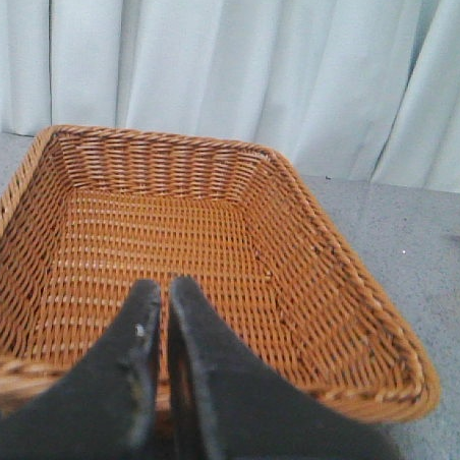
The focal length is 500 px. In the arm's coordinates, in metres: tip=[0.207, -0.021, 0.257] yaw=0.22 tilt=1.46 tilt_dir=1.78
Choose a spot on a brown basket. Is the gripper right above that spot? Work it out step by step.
Brown basket: at (183, 245)
Going straight down, the gripper lands: below the picture
Error right in the picture ≈ 0.046 m
Error up in the picture ≈ 0.271 m
Picture right, in the arm's axes = (cos(yaw), sin(yaw)) = (cos(0.22), sin(0.22)) = (0.976, 0.218)
Picture up, in the arm's axes = (-sin(yaw), cos(yaw)) = (-0.218, 0.976)
Move = error right × picture right + error up × picture up = 0.046 × (0.976, 0.218) + 0.271 × (-0.218, 0.976) = (-0.014, 0.275) m
New position = tip + move = (0.207, -0.021) + (-0.014, 0.275) = (0.193, 0.254) m
Distance to move = √((-0.014)² + 0.275²) = 0.275 m
Lined up (within 0.02 m)? 0.275 ≥ 0.02, so no
